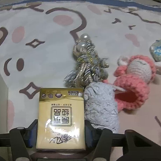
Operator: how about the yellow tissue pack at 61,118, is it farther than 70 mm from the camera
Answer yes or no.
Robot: yes
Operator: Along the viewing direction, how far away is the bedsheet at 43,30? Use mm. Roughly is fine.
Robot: 253
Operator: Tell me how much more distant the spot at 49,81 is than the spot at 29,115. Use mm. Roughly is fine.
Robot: 31
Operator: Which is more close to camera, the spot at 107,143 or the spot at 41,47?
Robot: spot at 107,143
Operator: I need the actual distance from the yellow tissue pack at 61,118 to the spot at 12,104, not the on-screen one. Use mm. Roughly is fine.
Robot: 87
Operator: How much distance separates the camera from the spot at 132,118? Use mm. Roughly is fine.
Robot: 184
